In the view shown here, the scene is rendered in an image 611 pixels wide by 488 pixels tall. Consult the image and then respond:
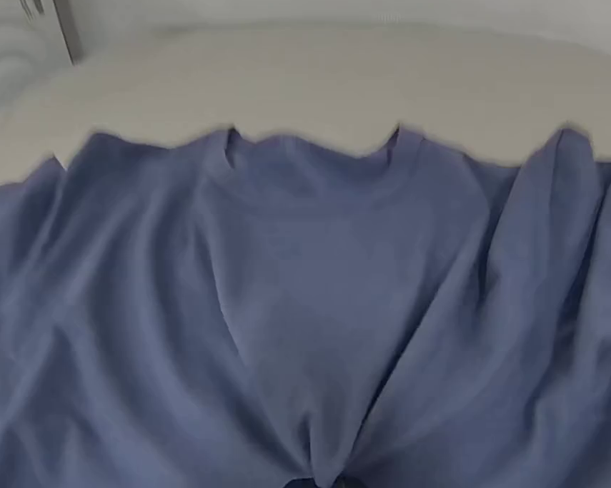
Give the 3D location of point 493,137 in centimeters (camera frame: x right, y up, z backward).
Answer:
(16.7, 10.2, -33.8)

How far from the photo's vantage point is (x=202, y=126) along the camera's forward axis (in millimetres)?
392

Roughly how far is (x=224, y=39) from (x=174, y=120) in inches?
15.88

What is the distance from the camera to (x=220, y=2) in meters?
0.947

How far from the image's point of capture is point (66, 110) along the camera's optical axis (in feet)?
1.708

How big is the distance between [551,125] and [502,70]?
0.189 m

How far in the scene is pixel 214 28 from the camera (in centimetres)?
84.6

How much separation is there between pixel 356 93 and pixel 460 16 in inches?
27.73

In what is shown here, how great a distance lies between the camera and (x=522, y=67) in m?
0.532

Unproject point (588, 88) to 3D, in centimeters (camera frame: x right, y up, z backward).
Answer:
(40.3, 24.4, -47.6)

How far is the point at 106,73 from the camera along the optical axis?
2.130 ft

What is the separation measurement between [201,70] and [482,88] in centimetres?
38.4

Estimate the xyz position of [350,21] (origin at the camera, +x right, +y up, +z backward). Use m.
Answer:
(0.089, 0.477, -0.789)

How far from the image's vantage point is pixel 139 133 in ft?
1.323

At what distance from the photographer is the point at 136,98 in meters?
0.496

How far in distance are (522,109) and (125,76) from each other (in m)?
0.583

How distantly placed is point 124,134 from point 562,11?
3.461 ft

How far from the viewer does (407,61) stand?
1.721 ft
